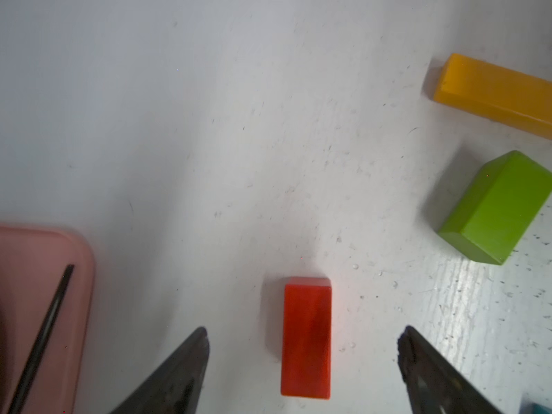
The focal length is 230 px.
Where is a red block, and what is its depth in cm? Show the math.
Location: (306, 339)
Opposite edges: (283, 337), (330, 338)
Size in the image = √((330 − 283)² + (338 − 337)²) = 47 px
Real size ≈ 2.8 cm
Distance from the camera = focal length × real size ÷ size in the image = 230 × 2.8 ÷ 47 = 13.7 cm
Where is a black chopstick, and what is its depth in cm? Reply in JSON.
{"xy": [28, 373], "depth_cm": 17.4}
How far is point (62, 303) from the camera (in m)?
0.183
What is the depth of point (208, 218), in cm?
18.5
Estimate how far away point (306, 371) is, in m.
0.136
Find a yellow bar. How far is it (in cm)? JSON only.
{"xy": [537, 106], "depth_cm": 15.9}
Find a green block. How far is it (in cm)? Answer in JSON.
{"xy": [484, 227], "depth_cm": 13.9}
